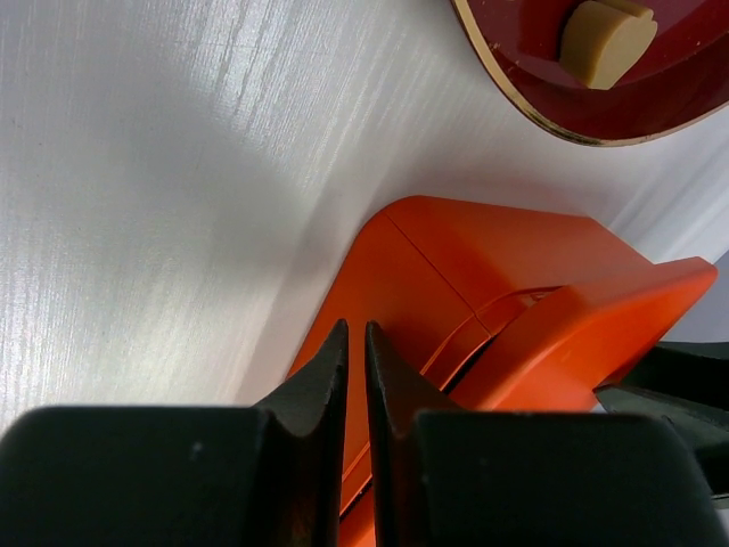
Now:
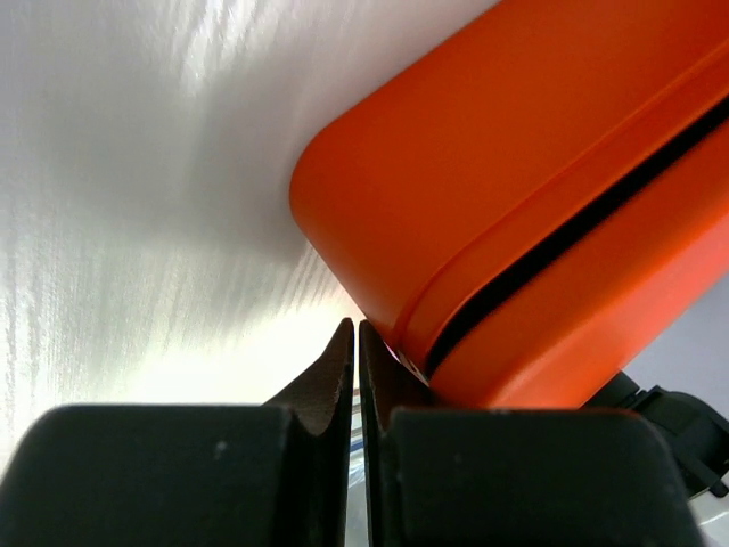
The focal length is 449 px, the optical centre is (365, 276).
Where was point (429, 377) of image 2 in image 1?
on the gripper
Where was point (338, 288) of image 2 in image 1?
hidden
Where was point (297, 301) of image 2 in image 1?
hidden
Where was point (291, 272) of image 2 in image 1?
hidden
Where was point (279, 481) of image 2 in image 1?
on the gripper
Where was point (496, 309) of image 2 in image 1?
moved
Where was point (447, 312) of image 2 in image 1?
moved
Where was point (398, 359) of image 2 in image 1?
on the gripper
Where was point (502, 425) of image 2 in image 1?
on the gripper
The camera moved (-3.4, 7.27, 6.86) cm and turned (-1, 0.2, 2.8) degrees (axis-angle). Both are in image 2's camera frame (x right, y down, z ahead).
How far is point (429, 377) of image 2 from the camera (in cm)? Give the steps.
In image 1: it moves with the camera, so can't triangulate
Depth by eye: about 9.1 cm
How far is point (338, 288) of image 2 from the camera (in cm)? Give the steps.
In image 1: hidden, so can't triangulate
Depth by eye: about 16.2 cm
